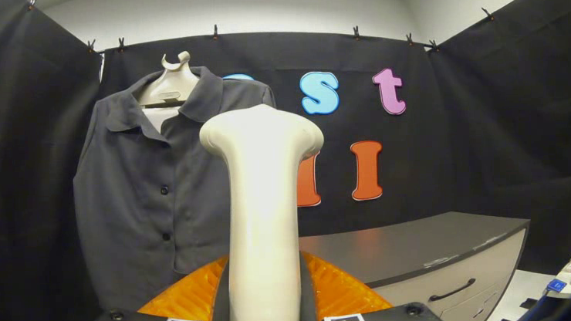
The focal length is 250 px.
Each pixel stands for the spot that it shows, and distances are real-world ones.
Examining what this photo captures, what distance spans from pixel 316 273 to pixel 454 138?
4.922 feet

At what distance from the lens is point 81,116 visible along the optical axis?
95.2 cm

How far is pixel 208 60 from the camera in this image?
45.62 inches

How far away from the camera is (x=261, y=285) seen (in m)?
0.097

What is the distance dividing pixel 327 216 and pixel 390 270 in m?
0.792

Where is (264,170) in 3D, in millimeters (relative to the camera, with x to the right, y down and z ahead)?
(-11, 6, 135)

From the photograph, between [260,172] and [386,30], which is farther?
[386,30]

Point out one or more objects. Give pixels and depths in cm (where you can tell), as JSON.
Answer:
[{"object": "hanger", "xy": [170, 84]}, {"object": "garment steamer", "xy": [263, 234], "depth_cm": 11.5}, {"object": "plain dark grey shirt", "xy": [148, 202], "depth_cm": 41.7}, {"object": "counter", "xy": [421, 249], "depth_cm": 44.0}]

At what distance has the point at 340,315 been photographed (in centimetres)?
7.8

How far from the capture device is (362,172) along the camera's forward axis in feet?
3.896

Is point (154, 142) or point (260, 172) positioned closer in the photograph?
point (260, 172)

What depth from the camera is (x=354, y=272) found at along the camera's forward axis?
0.382 metres

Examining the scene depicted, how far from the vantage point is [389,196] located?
1193 mm

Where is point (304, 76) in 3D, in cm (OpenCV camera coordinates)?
(10.0, -48.3, 120.1)

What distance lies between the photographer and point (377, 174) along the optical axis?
119.6 centimetres

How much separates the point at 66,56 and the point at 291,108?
121.8cm

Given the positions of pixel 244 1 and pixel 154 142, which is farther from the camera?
pixel 244 1

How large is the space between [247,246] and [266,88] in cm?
46.6
